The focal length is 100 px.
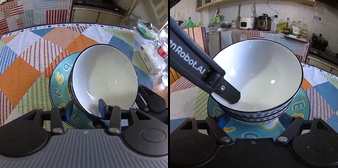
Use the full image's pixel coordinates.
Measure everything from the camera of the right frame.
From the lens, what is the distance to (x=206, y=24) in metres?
1.85

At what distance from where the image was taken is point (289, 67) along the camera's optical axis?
0.12 meters

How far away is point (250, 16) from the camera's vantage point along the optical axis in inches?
56.23

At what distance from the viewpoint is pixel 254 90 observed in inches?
5.62

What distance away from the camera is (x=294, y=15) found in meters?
1.11

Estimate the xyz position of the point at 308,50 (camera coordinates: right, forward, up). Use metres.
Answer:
(0.645, 0.980, 0.406)

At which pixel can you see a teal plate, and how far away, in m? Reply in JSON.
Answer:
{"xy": [300, 107], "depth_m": 0.183}

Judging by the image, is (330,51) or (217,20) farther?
(217,20)

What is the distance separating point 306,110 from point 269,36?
1163mm

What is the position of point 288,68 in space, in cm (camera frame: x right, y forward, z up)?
(4.7, 12.4, 2.1)

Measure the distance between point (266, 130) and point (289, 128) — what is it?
0.317ft

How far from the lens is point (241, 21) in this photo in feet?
4.35

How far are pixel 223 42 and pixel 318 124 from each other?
5.595ft

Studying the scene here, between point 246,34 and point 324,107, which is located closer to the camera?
point 324,107

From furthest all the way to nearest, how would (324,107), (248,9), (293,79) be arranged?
(248,9) > (324,107) > (293,79)

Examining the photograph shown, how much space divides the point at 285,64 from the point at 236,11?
196.7 cm

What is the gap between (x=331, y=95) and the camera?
26.3 cm

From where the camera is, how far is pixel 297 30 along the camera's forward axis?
3.846ft
